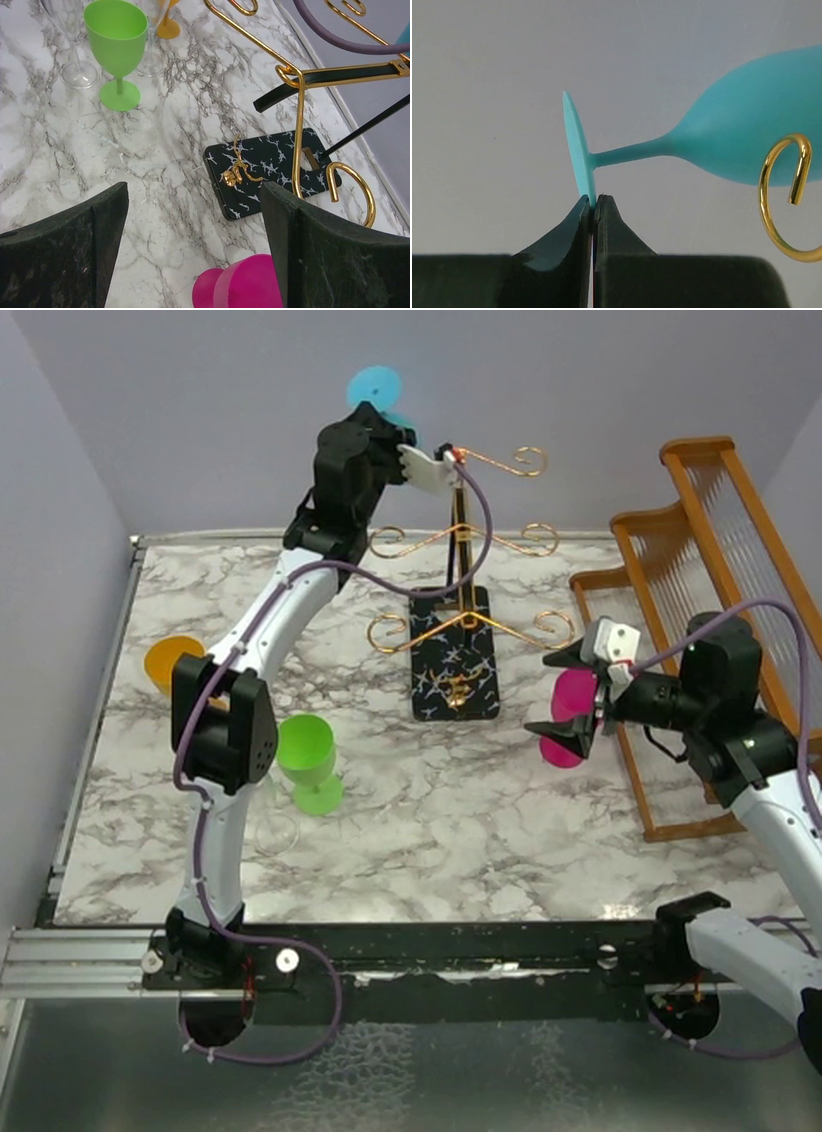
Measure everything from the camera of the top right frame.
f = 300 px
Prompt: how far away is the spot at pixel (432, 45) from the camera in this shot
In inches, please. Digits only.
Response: 10.0

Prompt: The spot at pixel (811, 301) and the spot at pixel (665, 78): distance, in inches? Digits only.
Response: 16.4

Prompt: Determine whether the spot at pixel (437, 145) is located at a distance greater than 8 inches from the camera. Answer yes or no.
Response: yes

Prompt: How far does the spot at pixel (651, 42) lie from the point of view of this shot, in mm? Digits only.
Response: 258

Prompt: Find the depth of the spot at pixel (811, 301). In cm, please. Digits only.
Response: 44.2

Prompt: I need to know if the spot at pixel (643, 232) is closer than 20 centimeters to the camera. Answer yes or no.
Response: no

